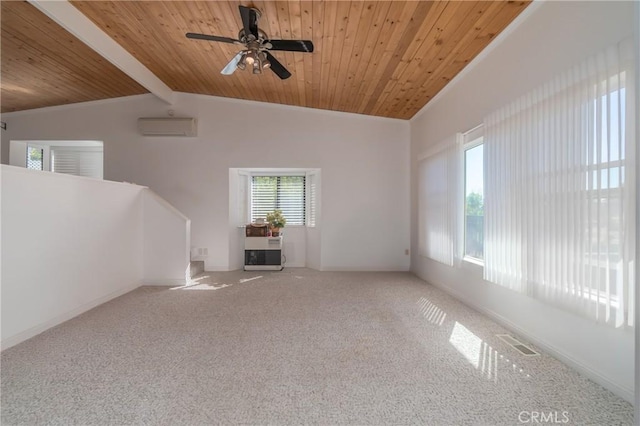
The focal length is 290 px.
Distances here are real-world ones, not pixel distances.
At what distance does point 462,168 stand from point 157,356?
3.76m

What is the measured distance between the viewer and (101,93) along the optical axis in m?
5.25

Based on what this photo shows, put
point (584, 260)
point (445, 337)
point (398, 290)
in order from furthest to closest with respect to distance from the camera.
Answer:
point (398, 290), point (445, 337), point (584, 260)

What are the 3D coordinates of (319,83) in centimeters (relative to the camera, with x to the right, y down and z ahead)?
(-1, -193, 436)

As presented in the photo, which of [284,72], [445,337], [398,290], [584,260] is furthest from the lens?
[398,290]

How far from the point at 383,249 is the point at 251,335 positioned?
3.42 m

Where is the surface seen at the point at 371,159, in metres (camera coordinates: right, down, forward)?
(0.96, -1.00, 5.49)

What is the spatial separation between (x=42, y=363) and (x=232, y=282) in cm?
258

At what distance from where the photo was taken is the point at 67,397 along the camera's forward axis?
5.73 feet

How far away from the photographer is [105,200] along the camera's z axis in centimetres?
369

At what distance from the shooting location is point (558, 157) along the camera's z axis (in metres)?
2.15

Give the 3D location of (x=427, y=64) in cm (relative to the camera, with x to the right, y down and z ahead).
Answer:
(126, -173, 342)

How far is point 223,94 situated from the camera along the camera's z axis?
211 inches

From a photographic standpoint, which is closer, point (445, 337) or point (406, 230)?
point (445, 337)

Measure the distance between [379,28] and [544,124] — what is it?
5.66 feet

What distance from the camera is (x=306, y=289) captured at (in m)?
4.23

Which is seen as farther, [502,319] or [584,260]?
[502,319]

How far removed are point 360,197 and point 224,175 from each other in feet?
8.49

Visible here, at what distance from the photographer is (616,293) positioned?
176 centimetres

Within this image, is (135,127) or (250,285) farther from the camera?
(135,127)

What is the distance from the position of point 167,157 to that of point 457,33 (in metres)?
5.03

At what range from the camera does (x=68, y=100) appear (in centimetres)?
540

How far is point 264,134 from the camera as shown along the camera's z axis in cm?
550
